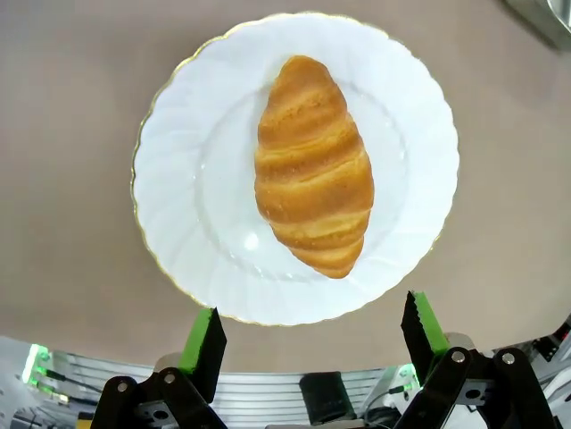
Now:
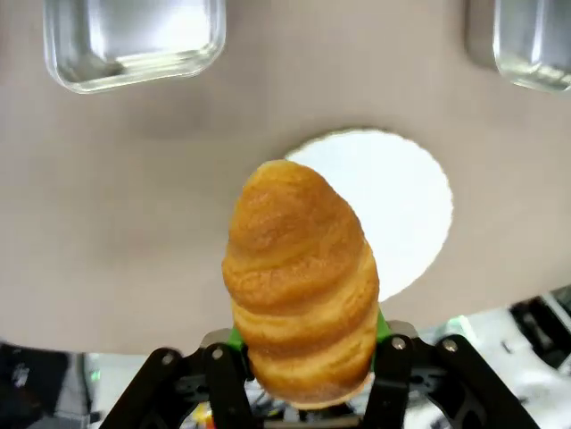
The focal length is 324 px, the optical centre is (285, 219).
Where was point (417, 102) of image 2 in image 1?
[434, 21]
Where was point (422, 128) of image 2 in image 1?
[435, 58]
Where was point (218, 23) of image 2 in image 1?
out of view
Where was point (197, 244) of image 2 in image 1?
[70, 155]
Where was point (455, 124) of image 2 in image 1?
[475, 71]
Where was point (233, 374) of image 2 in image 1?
on the gripper
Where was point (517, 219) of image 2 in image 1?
[518, 237]
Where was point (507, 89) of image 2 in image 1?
[534, 57]
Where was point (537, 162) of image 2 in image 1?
[551, 165]
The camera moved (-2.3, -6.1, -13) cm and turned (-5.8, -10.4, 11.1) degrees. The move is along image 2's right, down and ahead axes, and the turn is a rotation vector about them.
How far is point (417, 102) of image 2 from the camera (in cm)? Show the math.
Match in image 1: (434, 21)
Lens distortion: too large to triangulate
Depth by eye ≈ 26.9 cm
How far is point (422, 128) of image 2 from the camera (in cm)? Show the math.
Match in image 1: (435, 58)
Lens distortion: too large to triangulate
Depth by eye ≈ 28.3 cm
